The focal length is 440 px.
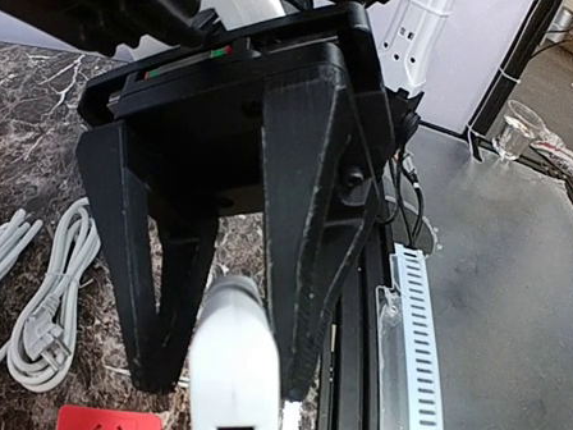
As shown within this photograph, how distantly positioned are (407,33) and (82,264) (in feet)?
1.295

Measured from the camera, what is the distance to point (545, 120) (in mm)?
3088

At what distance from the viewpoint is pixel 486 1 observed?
613mm

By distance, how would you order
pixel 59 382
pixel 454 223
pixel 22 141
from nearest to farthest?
pixel 59 382, pixel 22 141, pixel 454 223

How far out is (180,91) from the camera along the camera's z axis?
0.387 feet

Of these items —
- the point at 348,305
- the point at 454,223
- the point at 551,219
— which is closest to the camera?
the point at 348,305

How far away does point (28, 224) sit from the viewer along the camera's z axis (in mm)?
359

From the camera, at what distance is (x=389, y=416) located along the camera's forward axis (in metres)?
0.356

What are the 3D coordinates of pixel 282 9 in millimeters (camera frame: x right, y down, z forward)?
(0, -68, 136)

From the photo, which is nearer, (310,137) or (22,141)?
(310,137)

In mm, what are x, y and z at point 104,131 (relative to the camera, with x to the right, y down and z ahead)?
(-54, -25, 121)

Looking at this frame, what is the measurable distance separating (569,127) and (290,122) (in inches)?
158.65

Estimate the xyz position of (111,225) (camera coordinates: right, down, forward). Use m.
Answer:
(-0.049, 0.003, 0.116)

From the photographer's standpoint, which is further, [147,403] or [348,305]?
[348,305]

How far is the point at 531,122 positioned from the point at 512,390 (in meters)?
0.545

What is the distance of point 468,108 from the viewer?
29.53 inches

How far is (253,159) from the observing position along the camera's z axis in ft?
0.473

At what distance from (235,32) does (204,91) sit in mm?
25

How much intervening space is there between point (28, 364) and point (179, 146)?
256mm

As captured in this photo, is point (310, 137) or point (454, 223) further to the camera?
point (454, 223)

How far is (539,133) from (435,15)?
0.474m

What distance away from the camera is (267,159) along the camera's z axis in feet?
0.344

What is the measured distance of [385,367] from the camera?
1.283ft
